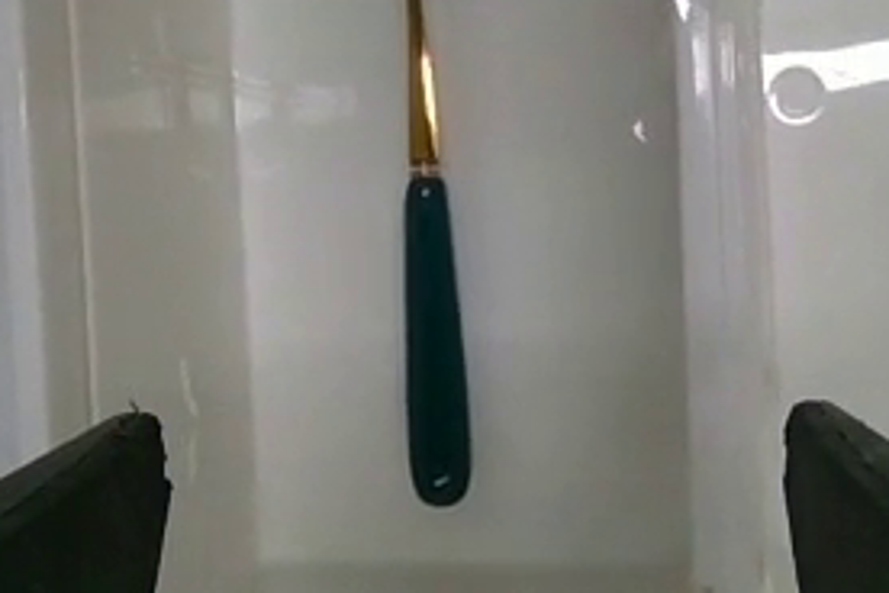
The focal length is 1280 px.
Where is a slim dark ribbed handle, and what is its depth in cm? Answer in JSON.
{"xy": [436, 372], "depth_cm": 32.5}
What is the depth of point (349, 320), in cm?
33.6
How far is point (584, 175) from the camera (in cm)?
32.2
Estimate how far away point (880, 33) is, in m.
0.31
